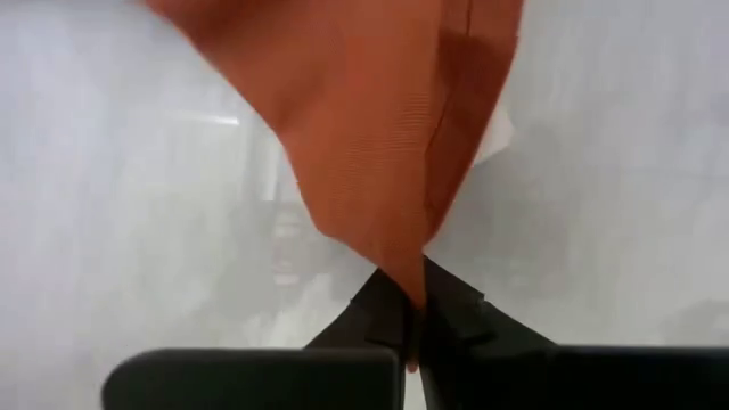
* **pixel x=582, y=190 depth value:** 12.8 cm
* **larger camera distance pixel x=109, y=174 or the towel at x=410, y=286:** pixel x=109, y=174
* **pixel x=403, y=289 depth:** 8.4 cm
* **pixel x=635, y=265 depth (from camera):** 12.9 cm
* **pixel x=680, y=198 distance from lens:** 12.5 cm
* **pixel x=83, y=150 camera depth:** 13.0 cm
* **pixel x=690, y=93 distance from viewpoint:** 12.0 cm
